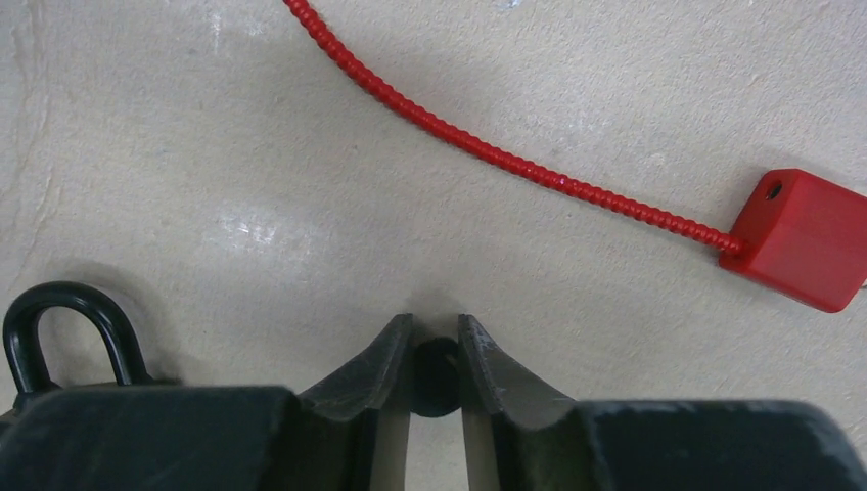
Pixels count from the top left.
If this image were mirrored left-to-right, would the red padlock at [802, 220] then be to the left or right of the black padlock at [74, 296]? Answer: left
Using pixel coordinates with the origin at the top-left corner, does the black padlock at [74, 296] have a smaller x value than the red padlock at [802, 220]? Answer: yes
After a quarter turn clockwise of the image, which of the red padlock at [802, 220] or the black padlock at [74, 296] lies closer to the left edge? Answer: the black padlock
